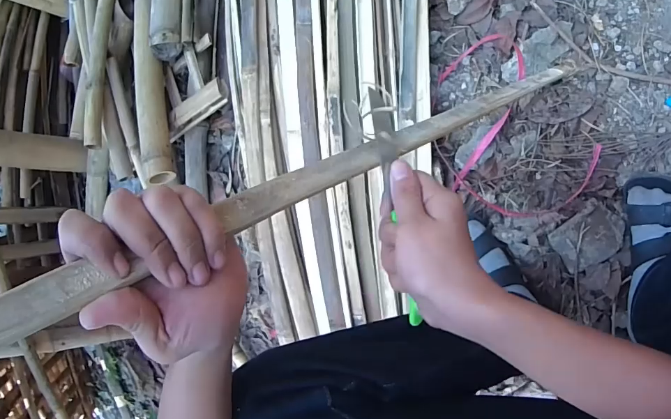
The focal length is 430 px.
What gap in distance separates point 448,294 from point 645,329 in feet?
1.19

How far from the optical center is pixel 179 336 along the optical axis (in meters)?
0.21

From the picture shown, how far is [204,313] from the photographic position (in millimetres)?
222

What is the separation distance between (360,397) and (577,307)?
383 mm

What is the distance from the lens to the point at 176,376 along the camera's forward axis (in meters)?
0.27

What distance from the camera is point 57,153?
142.9cm

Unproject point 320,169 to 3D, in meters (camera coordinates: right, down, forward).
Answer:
(-0.011, -0.026, 0.290)

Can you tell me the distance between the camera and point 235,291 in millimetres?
242

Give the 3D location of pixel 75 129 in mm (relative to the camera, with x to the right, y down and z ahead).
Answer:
(-731, -173, 1007)

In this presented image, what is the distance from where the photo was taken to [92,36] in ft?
2.91

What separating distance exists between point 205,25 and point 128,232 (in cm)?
80.0

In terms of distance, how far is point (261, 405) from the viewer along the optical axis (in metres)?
0.32

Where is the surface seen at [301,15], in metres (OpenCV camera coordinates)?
(-0.070, -0.323, 0.682)

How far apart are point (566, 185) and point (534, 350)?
14.44 inches

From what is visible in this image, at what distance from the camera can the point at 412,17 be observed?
624mm

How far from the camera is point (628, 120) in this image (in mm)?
488
